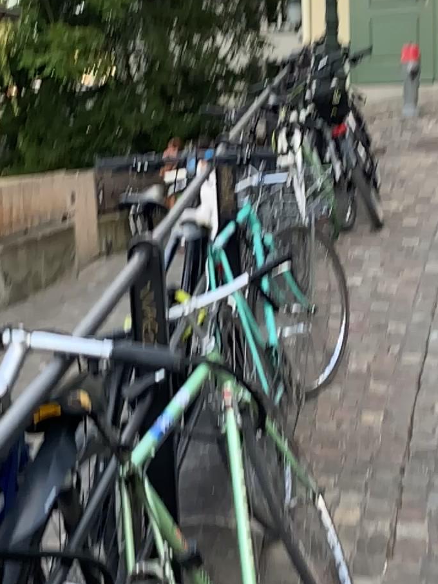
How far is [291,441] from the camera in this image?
362cm

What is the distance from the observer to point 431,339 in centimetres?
447

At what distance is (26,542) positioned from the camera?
168 cm

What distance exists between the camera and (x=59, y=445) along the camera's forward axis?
180 cm

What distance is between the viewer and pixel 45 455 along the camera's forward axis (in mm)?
1755

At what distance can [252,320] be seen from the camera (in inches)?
132

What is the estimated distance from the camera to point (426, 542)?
2916 mm

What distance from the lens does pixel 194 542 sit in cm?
285

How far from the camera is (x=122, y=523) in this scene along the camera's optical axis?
2.12 meters

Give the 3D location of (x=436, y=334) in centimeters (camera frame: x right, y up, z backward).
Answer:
(95, -19, -452)

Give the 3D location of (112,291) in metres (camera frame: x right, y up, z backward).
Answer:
(-0.21, 0.00, -2.02)
